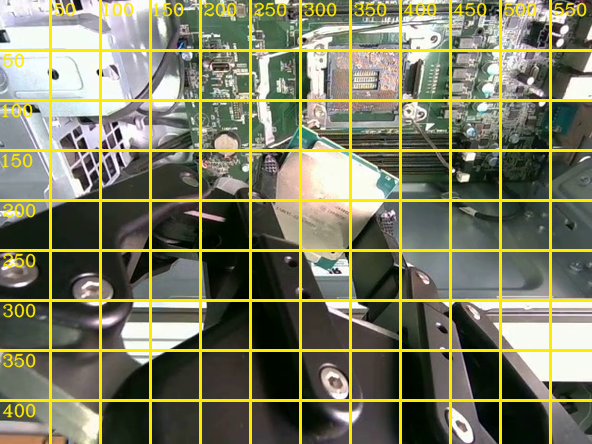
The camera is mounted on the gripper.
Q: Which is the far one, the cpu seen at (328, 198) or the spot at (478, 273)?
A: Of the cpu seen at (328, 198) and the spot at (478, 273), the more remote from the camera is the spot at (478, 273).
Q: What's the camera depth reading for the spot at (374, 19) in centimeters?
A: The camera sees the spot at (374, 19) at a depth of 25.5 cm.
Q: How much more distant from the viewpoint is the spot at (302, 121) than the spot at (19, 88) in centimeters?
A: The spot at (302, 121) is farther from the camera than the spot at (19, 88) by 9.3 cm.
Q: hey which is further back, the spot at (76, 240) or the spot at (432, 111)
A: Comparing the spot at (432, 111) and the spot at (76, 240), the more distant object is the spot at (432, 111).
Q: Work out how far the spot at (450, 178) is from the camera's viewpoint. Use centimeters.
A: The z-distance from the camera to the spot at (450, 178) is 32.5 cm.
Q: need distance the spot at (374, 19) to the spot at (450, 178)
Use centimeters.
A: The direct distance between the spot at (374, 19) and the spot at (450, 178) works out to 15.1 cm.
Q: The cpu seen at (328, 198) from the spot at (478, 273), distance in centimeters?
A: The distance separating the cpu seen at (328, 198) and the spot at (478, 273) is roughly 15.2 cm.
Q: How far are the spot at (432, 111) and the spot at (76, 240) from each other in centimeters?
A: The real-world distance between the spot at (432, 111) and the spot at (76, 240) is approximately 28.5 cm.
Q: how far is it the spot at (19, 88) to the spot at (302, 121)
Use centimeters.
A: The spot at (302, 121) lies at a distance from the spot at (19, 88) of about 18.9 cm.
